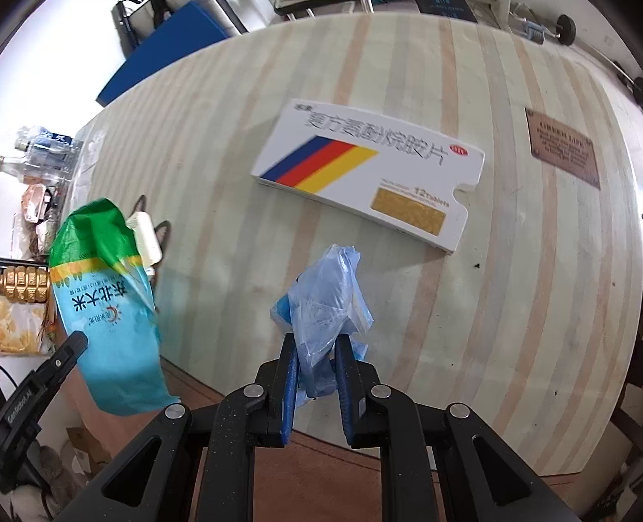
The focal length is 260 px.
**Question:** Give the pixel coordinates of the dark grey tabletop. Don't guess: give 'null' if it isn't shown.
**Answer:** null

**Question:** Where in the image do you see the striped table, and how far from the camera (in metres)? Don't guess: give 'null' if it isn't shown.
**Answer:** x=218, y=167, 0.193 meters

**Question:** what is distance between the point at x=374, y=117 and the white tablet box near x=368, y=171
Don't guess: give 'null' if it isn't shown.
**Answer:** ~0.043 meters

